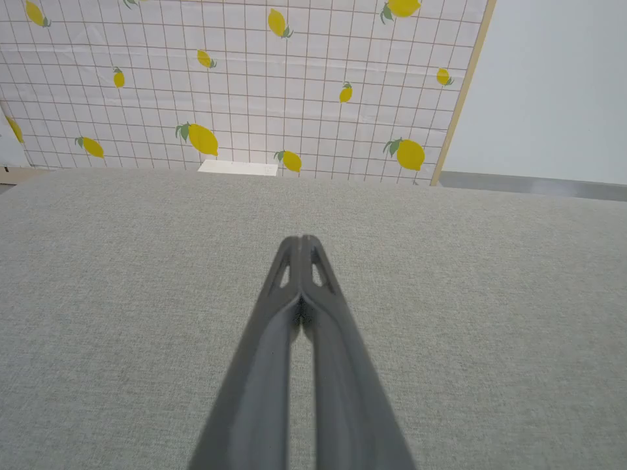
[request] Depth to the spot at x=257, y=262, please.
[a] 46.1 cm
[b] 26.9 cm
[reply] b
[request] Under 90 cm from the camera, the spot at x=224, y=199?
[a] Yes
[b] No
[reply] a
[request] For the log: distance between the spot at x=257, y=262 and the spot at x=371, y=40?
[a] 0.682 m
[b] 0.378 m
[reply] a
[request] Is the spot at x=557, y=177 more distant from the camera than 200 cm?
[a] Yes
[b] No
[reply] b
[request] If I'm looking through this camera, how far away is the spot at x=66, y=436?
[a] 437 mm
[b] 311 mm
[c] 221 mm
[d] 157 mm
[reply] d
